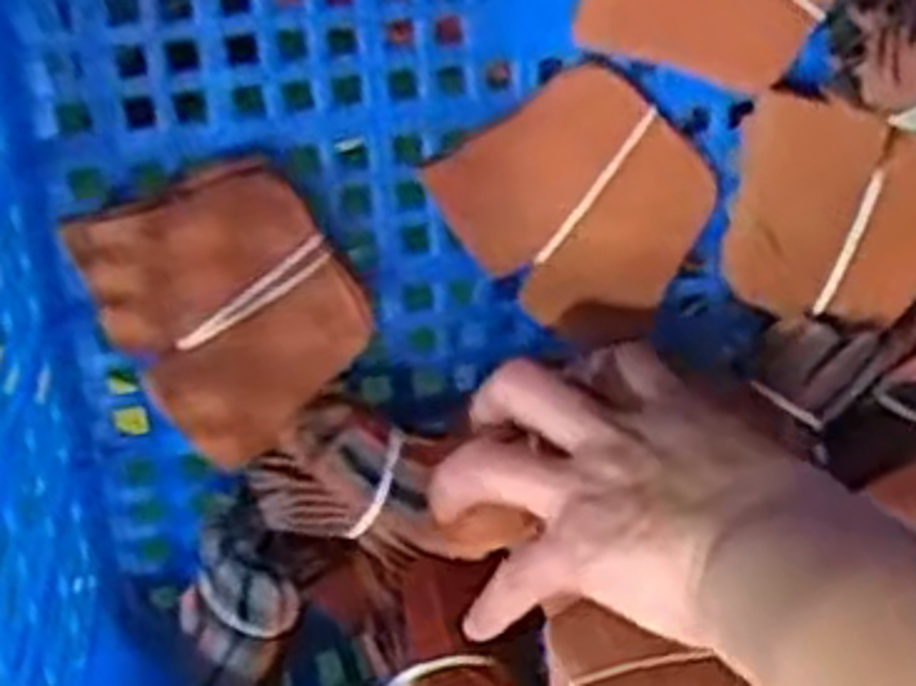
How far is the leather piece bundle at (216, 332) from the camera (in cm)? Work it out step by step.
Endpoints: (113, 206), (275, 447)
Physical size ≈ 10.1 cm
Apparent size = √((275 − 113)² + (447 − 206)²) = 290 px
Focal length ≈ 1600 px
Depth = focal length × physical size / apparent size = 1600 × 10.1 / 290 = 55.7 cm
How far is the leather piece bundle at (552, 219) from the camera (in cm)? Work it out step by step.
Endpoints: (460, 141), (646, 327)
Physical size ≈ 9.7 cm
Apparent size = √((646 − 460)² + (327 − 141)²) = 263 px
Depth = focal length × physical size / apparent size = 1600 × 9.7 / 263 = 59.0 cm
